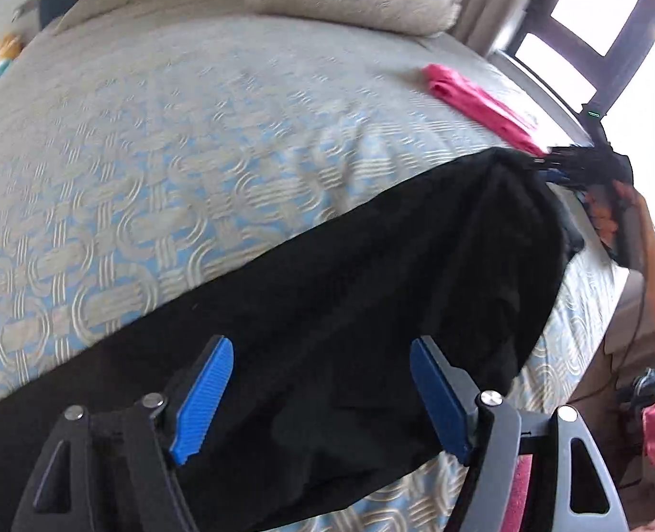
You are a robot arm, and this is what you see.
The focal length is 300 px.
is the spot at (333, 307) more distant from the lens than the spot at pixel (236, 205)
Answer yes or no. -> No
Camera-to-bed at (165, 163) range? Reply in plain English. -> From the lens, the bed at (165, 163) is about 10.3 inches away.
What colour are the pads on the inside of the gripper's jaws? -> Blue
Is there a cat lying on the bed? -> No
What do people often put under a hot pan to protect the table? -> A trivet
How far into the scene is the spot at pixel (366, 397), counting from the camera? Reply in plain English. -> The spot at pixel (366, 397) has a depth from the camera of 7.5 inches.
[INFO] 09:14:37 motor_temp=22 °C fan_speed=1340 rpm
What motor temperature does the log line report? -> 22 °C
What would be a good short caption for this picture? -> Handling dark fabric on a bed
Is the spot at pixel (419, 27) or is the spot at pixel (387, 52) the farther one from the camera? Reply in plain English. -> In this photo, of the spot at pixel (419, 27) and the spot at pixel (387, 52), the more distant one is the spot at pixel (419, 27).
